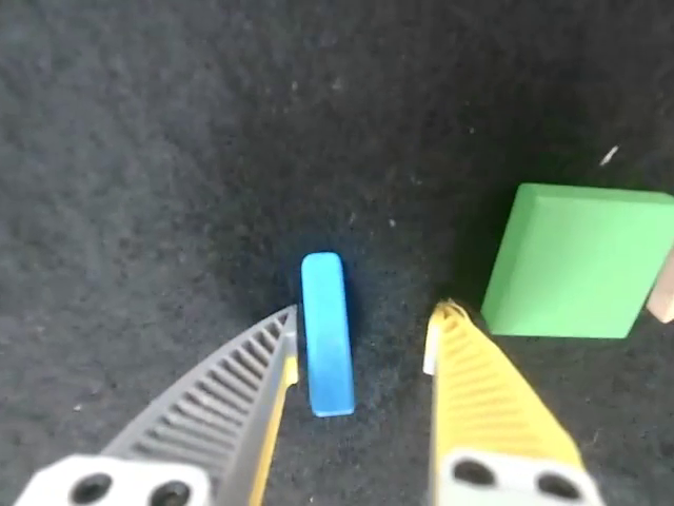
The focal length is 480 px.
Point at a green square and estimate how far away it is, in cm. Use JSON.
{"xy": [574, 264], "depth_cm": 10.5}
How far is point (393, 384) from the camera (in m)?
0.124
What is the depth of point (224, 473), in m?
0.075
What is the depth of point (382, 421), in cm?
13.0
